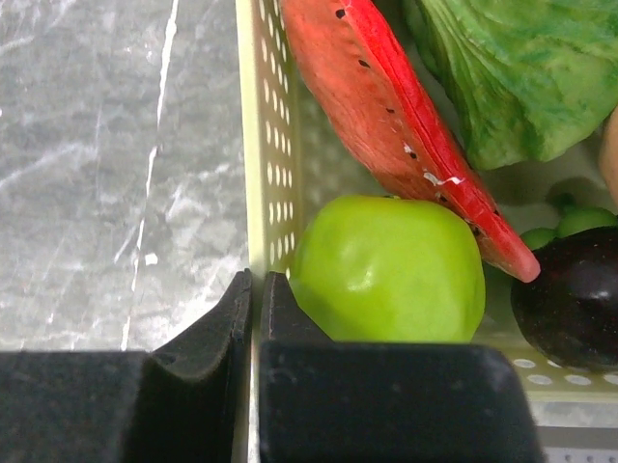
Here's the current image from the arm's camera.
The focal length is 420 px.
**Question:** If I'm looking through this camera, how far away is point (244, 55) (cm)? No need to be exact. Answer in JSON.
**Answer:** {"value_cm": 14}

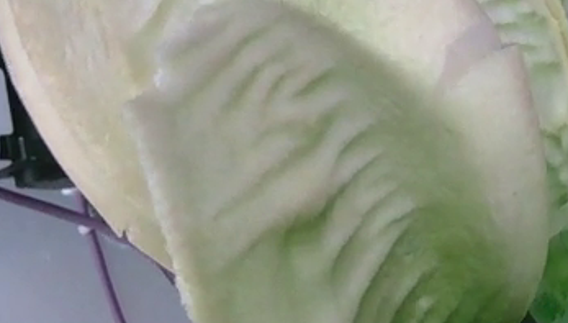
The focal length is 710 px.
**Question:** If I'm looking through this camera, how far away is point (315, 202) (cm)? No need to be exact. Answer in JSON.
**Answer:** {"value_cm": 8}

